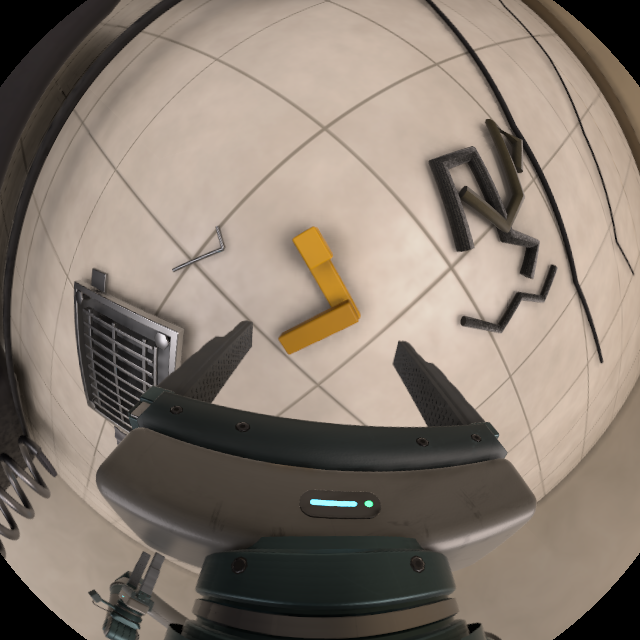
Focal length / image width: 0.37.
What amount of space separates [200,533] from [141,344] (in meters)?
0.467

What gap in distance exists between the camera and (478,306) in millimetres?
382

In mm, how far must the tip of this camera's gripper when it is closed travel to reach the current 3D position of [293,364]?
225

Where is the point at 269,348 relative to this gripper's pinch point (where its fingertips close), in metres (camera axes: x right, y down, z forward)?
(-0.093, 0.029, 0.203)

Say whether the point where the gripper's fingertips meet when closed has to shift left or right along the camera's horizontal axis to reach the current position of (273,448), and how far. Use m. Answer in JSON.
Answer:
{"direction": "left", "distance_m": 0.017}

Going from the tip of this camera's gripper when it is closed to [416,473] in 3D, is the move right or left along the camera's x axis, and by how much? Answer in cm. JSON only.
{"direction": "right", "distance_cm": 2.3}

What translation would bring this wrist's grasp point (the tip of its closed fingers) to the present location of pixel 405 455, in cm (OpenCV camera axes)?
(2.2, 2.0, -14.6)

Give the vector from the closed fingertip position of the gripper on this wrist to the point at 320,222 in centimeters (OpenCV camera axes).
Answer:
(-0.4, -17.3, 14.3)

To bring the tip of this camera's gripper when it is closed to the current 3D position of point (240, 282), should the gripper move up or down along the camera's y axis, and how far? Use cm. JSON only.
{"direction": "up", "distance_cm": 8.3}

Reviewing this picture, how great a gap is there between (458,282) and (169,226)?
0.529 meters

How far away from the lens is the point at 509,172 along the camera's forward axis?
0.931 ft

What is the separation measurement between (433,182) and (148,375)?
2.238ft

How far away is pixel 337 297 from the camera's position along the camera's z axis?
1.193 feet

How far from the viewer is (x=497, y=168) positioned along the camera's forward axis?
0.304m

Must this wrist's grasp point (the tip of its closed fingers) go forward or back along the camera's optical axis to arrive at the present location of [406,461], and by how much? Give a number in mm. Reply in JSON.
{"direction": "back", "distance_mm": 148}

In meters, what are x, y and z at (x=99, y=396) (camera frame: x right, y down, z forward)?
(-0.596, 0.207, 0.425)

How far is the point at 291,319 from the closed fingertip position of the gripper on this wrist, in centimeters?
19.6

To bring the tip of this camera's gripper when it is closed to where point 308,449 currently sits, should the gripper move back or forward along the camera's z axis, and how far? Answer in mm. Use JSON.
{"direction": "back", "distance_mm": 146}

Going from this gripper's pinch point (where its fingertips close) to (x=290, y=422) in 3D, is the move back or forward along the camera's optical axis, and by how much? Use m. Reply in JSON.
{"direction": "back", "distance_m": 0.135}

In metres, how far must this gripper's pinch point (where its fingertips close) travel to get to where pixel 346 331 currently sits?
0.196
